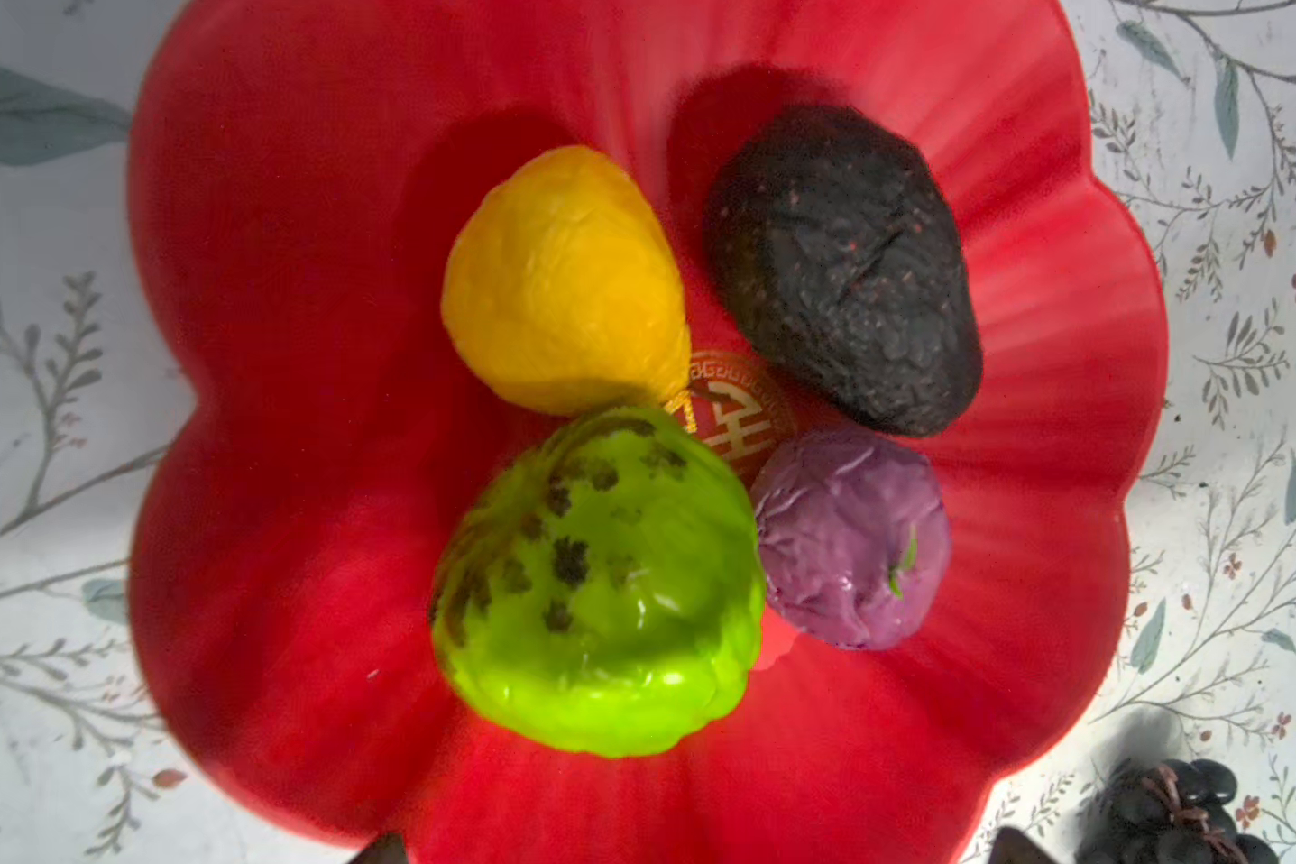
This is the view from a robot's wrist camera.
Would denying that the bright green bumpy fruit at (601, 587) is to the right of the black avocado be a mistake? -> no
Counting the bright green bumpy fruit at (601, 587) and the black avocado, how many lie further left in the image than the black avocado: one or none? -> one
Suppose the robot wants the fruit bowl at (343, 105) to leave its view as fast as possible. Should it rotate the camera right or left? -> right
